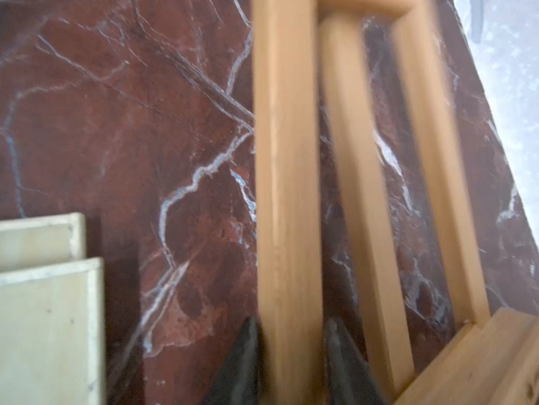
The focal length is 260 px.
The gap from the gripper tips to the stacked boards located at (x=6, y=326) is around 91 mm.
